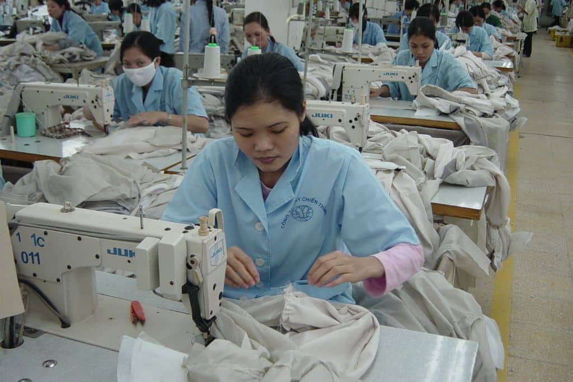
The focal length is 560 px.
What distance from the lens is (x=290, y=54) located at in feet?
14.7

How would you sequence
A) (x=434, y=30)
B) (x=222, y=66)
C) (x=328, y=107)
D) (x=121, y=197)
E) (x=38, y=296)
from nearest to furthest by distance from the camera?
(x=38, y=296) → (x=121, y=197) → (x=328, y=107) → (x=434, y=30) → (x=222, y=66)

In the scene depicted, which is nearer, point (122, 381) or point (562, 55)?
point (122, 381)

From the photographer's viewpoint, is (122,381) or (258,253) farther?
(258,253)

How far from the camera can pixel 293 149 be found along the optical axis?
4.57ft

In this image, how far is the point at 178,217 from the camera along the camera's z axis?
1.43 metres

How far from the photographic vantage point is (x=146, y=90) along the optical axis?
3.15 m

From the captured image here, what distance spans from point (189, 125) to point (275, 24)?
312 centimetres

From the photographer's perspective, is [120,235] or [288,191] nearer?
[120,235]

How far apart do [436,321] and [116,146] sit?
1.74 m

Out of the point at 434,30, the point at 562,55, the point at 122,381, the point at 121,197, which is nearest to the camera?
the point at 122,381

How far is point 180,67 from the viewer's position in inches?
192

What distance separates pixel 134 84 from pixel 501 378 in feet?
7.77

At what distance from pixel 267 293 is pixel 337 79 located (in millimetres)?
2219

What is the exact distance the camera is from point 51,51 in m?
5.40

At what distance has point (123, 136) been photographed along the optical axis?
8.95 ft

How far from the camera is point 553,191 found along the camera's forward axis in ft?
15.5

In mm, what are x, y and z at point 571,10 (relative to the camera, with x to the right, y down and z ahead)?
(9010, -5712, 17766)

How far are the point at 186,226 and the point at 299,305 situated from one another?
298 mm

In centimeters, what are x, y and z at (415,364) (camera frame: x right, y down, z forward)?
(26, 35, 113)

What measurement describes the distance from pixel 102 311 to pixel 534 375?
1.89 metres

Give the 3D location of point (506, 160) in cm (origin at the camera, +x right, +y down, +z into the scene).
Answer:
(218, -30, 557)

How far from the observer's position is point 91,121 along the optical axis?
3205mm
